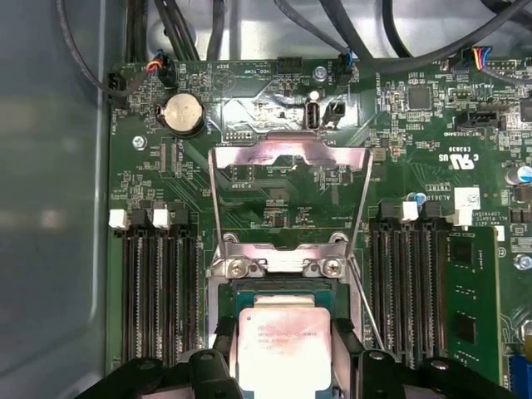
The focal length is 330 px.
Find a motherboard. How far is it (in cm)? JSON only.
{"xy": [440, 132], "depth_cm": 17.0}
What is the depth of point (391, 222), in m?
0.159
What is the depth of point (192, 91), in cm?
17.3
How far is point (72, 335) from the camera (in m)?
0.142
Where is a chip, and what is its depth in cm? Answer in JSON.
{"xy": [418, 93], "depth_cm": 17.1}
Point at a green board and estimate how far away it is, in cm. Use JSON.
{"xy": [285, 204], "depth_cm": 16.8}
